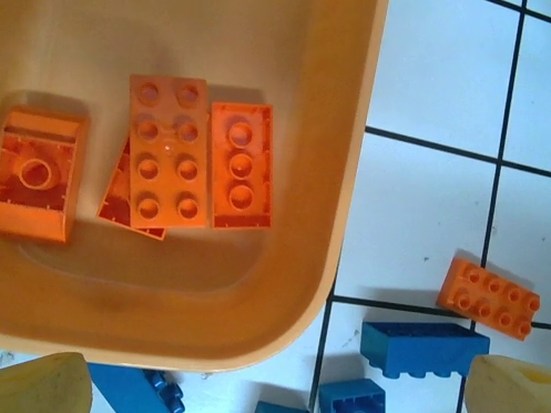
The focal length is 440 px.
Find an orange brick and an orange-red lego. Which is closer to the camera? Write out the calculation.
Orange brick: pixel (479, 295), depth ≈ 26.6 cm
Orange-red lego: pixel (41, 143), depth ≈ 19.3 cm
Comparison: 19.3 < 26.6
Answer: orange-red lego
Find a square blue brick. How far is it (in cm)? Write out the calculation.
Pixel: (415, 349)
Edges: (360, 349), (488, 351)
Apparent size = sqrt((488 - 360)^2 + (351 - 349)^2) = 128 px
Real size ≈ 7.0 cm
Depth = focal length * real size / apparent size = 440 * 7.0 / 128 = 24.1 cm
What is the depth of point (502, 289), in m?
0.269
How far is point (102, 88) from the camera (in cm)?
21.8
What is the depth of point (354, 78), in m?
0.190
